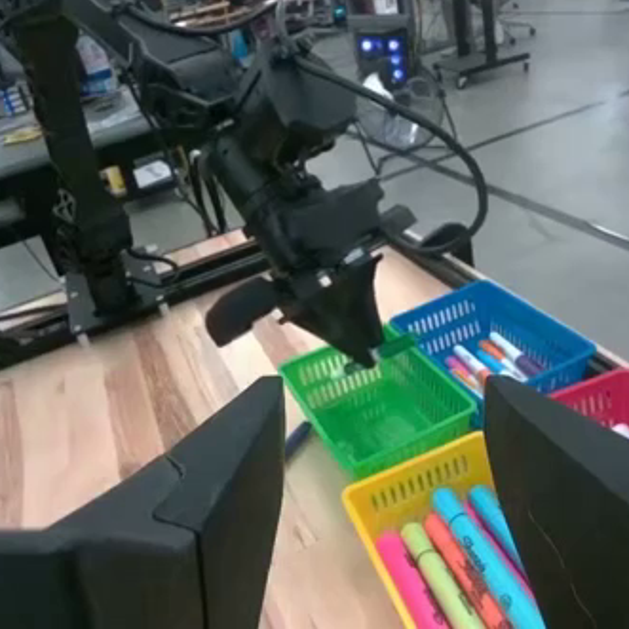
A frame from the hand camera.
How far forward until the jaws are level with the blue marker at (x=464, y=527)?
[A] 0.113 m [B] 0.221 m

B

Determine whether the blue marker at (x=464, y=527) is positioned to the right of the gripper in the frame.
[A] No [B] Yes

B

